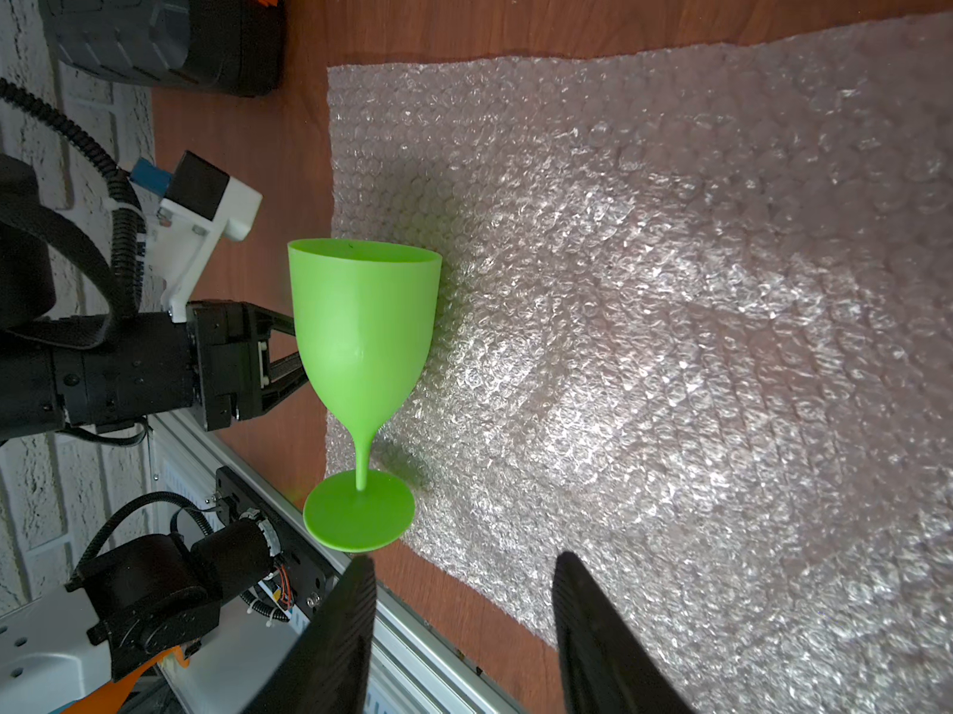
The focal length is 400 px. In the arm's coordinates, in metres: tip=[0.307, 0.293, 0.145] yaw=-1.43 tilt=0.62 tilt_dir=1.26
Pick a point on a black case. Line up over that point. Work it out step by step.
Black case: at (210, 46)
Going straight down, the gripper lands at: (621, 414)
Gap right in the image ≈ -0.266 m
Gap up in the image ≈ 0.199 m
Image right, in the arm's axes = (cos(yaw), sin(yaw)) = (cos(-1.43), sin(-1.43)) = (0.140, -0.990)
Image up, in the arm's axes = (-sin(yaw), cos(yaw)) = (0.990, 0.140)
Move = gap right × image right + gap up × image up = -0.266 × (0.140, -0.990) + 0.199 × (0.990, 0.140) = (0.160, 0.291) m
Target = tip + move = (0.307, 0.293) + (0.160, 0.291) = (0.467, 0.584) m
Length of the move = √(0.160² + 0.291²) = 0.332 m
Already lined up (within 0.02 m)? 0.332 ≥ 0.02, so no
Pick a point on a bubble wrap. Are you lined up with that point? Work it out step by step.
Bubble wrap: at (738, 385)
Going straight down, the gripper lands at: (621, 414)
Gap right in the image ≈ 0.047 m
Gap up in the image ≈ 0.022 m
Image right, in the arm's axes = (cos(yaw), sin(yaw)) = (cos(-1.43), sin(-1.43)) = (0.140, -0.990)
Image up, in the arm's axes = (-sin(yaw), cos(yaw)) = (0.990, 0.140)
Move = gap right × image right + gap up × image up = 0.047 × (0.140, -0.990) + 0.022 × (0.990, 0.140) = (0.028, -0.043) m
Target = tip + move = (0.307, 0.293) + (0.028, -0.043) = (0.335, 0.250) m
Length of the move = √(0.028² + (-0.043)²) = 0.051 m
Lined up (within 0.02 m)? 0.051 ≥ 0.02, so no
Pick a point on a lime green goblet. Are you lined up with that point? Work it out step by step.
Lime green goblet: at (365, 286)
Going straight down, the gripper lands at: (621, 414)
Gap right in the image ≈ -0.105 m
Gap up in the image ≈ 0.058 m
Image right, in the arm's axes = (cos(yaw), sin(yaw)) = (cos(-1.43), sin(-1.43)) = (0.140, -0.990)
Image up, in the arm's axes = (-sin(yaw), cos(yaw)) = (0.990, 0.140)
Move = gap right × image right + gap up × image up = -0.105 × (0.140, -0.990) + 0.058 × (0.990, 0.140) = (0.043, 0.112) m
Target = tip + move = (0.307, 0.293) + (0.043, 0.112) = (0.350, 0.405) m
Length of the move = √(0.043² + 0.112²) = 0.120 m
Lined up (within 0.02 m)? 0.120 ≥ 0.02, so no
